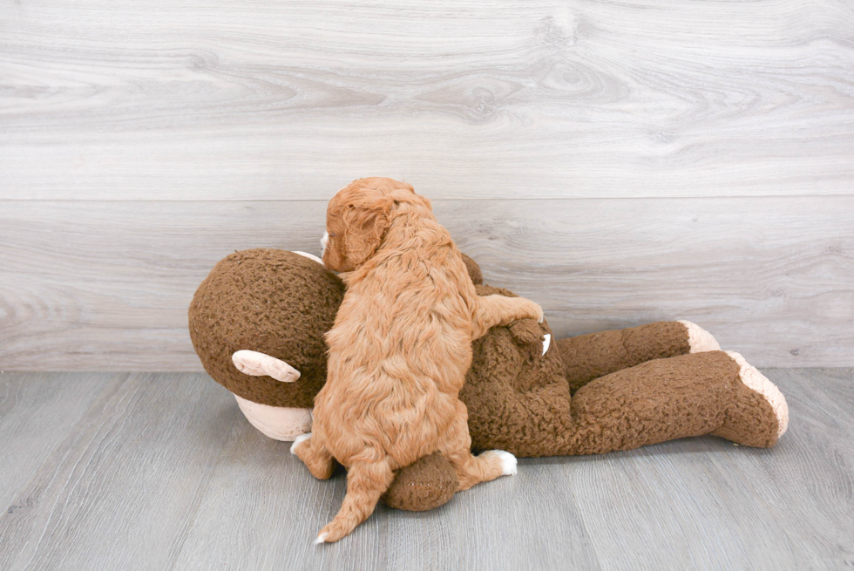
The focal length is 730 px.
**Question:** Give me the depth of the brown stuffed animal.
**Answer:** 25.6 in.

**Question:** Give me the depth of the puppy near <398, 348>.
**Answer:** 22.7 in.

**Question:** Give me the depth of the surface at <596, 424>.
**Answer:** 25.6 in.

